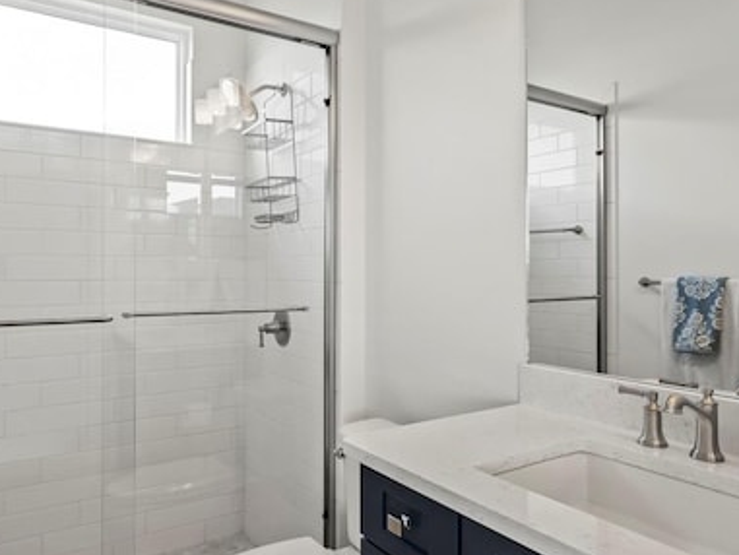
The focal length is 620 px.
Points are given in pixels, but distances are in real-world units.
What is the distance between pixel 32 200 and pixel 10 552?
116cm

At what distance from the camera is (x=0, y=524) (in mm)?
2088

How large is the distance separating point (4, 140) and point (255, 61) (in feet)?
2.87

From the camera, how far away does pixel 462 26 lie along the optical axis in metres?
1.82

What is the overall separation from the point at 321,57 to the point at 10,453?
1.75 metres

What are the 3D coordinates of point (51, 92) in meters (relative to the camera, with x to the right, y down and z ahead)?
(-1.09, -0.64, 2.16)

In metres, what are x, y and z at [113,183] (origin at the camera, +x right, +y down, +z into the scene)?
(-0.89, -0.33, 2.19)

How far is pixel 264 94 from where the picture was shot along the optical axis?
2271 millimetres

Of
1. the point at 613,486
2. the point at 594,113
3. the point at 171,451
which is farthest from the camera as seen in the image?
the point at 171,451

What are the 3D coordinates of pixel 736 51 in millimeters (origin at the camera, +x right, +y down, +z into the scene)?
(724, -446, 1184)

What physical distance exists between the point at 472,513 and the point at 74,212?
182 centimetres

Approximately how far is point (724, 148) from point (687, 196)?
0.12m

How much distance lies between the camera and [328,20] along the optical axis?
2.36m

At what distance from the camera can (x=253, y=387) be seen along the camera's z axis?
2.30 metres

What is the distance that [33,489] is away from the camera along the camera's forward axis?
2137mm

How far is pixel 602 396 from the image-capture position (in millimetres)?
1400

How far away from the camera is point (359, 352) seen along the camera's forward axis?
7.61 feet

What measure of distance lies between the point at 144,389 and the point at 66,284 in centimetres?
45

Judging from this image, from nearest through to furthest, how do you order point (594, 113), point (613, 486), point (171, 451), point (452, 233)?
1. point (613, 486)
2. point (594, 113)
3. point (452, 233)
4. point (171, 451)

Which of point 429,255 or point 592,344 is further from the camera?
point 429,255

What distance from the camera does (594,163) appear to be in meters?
1.47

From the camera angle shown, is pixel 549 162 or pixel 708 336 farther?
pixel 549 162

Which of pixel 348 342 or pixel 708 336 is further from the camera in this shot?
pixel 348 342
